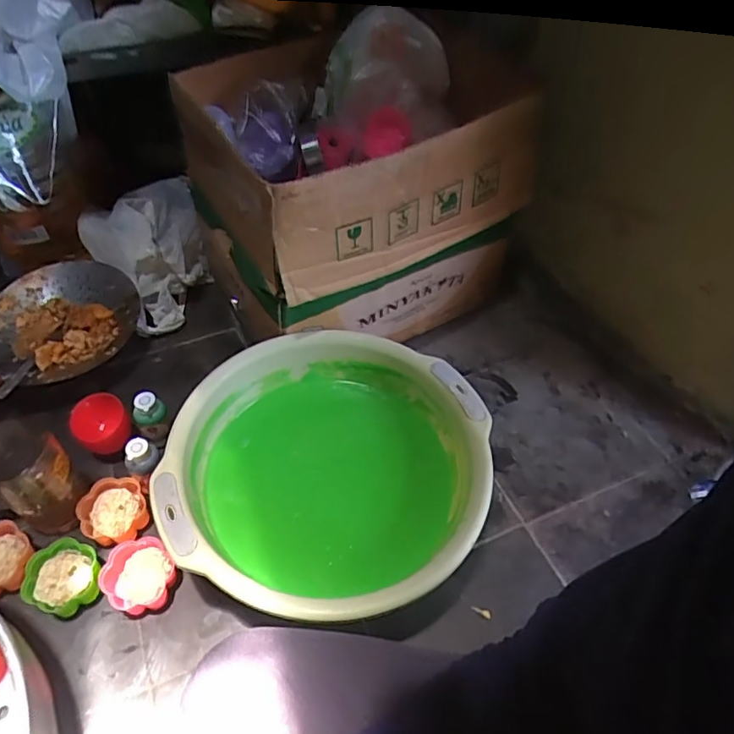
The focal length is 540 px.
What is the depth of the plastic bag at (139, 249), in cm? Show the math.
Opposite edges: (127, 193), (181, 327)
Real span ≈ 20.8 cm
Apparent span = sqrt((181 - 127)^2 + (327 - 193)^2) = 144 px
Depth = focal length * real span / apparent span = 540 * 20.8 / 144 = 78.0 cm
